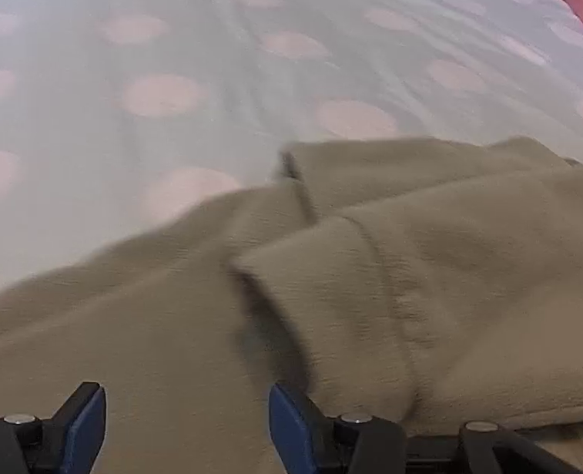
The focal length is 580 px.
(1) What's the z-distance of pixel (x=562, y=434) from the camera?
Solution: 0.291 m
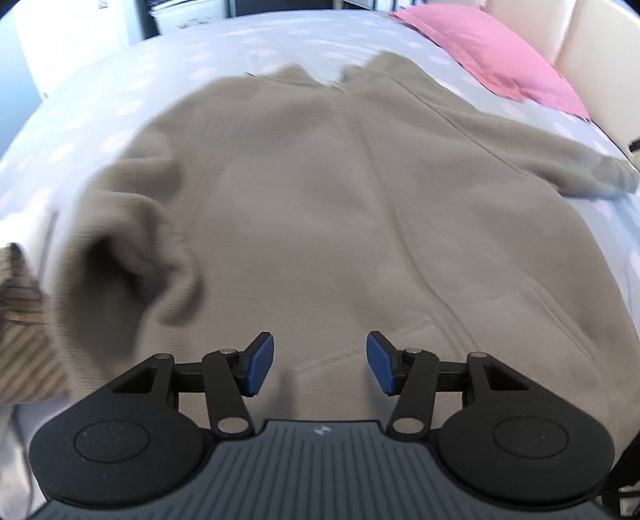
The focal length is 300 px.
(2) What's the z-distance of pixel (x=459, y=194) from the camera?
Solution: 0.336 m
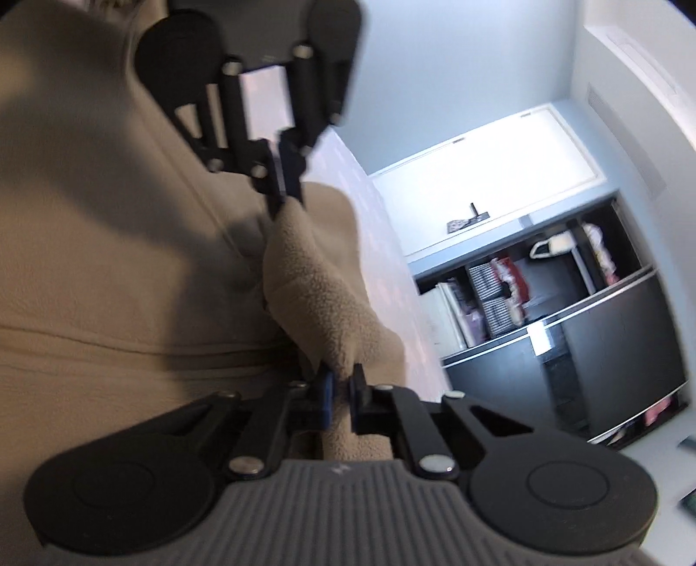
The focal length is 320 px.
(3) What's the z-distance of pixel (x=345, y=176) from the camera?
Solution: 0.998 m
